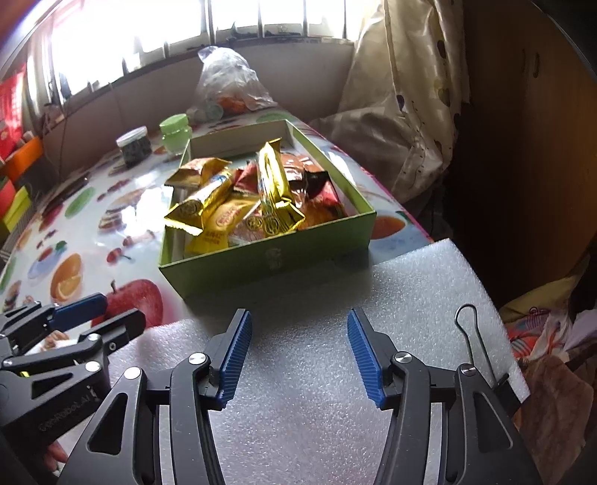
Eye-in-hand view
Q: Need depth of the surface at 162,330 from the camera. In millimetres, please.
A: The surface at 162,330 is at a depth of 125 mm.
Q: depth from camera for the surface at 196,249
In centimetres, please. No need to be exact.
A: Seen from the camera, the surface at 196,249 lies at a depth of 16 cm.
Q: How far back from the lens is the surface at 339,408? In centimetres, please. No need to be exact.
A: Relative to the camera, the surface at 339,408 sits at a depth of 10 cm.
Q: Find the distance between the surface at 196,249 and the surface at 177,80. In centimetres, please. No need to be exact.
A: A string stretched from the surface at 196,249 to the surface at 177,80 would measure 62 cm.
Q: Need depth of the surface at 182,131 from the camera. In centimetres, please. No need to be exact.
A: The estimated depth of the surface at 182,131 from the camera is 32 cm.
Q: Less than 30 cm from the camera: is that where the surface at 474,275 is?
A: Yes.
